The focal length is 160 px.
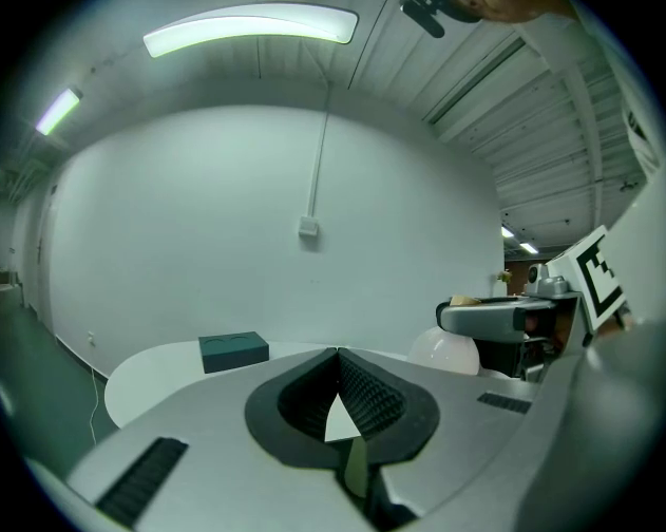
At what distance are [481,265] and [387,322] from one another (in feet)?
3.368

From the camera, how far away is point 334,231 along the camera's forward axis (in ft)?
2.682

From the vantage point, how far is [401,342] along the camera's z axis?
873mm

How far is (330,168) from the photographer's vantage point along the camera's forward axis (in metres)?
0.828

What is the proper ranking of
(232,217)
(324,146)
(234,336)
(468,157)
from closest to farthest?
1. (234,336)
2. (232,217)
3. (324,146)
4. (468,157)

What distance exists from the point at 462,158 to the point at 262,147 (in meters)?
1.717

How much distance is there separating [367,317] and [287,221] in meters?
0.661

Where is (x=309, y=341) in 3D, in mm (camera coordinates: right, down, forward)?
(-120, 389, 771)

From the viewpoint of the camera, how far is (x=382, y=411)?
59mm

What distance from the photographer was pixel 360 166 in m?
0.866

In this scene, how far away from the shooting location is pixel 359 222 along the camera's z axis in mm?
848

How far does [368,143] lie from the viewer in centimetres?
88.8

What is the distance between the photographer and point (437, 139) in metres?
1.040

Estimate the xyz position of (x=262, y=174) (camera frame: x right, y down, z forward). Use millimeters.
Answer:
(-381, -493, 754)

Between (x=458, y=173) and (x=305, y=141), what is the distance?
128.3cm

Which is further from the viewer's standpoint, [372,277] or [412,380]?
[372,277]

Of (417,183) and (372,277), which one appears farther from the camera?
(417,183)

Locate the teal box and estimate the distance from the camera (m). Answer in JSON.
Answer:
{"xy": [233, 352], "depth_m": 0.464}
